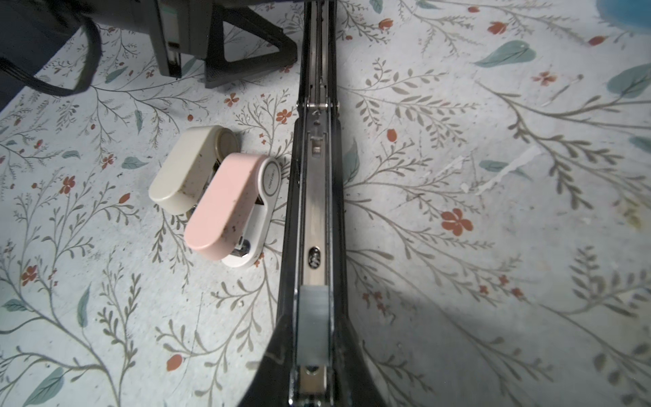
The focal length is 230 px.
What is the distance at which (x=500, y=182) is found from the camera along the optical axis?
12.2cm

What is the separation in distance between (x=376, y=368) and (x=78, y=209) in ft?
0.874

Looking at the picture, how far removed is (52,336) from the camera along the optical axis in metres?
0.162

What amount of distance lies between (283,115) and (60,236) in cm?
21.5

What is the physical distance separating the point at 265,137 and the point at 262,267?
3.61 inches

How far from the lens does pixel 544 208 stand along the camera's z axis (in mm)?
113

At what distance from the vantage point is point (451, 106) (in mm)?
146

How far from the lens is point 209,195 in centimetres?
12.3

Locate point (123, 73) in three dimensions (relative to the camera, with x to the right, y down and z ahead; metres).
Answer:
(-0.222, -0.137, 0.268)

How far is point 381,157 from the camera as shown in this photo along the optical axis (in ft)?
0.479

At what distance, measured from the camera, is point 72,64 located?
0.314m

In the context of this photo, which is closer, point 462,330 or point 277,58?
point 462,330

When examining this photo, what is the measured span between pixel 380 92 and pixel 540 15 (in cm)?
11.3

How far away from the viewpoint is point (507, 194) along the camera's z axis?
119 millimetres

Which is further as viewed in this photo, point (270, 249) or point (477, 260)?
point (270, 249)

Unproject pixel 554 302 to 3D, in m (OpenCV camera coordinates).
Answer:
(0.106, 0.043, 0.100)

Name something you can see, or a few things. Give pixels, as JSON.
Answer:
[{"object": "black stapler", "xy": [313, 196]}]

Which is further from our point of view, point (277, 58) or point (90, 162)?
point (90, 162)
